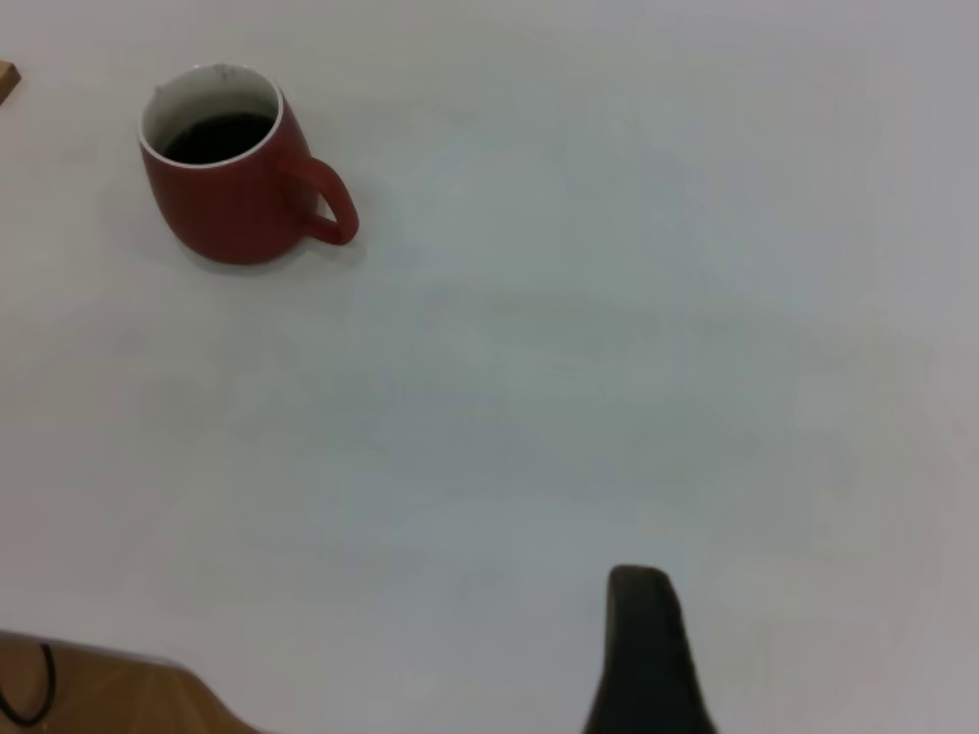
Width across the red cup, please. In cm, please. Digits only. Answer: 9.7
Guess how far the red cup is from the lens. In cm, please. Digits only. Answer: 51.7
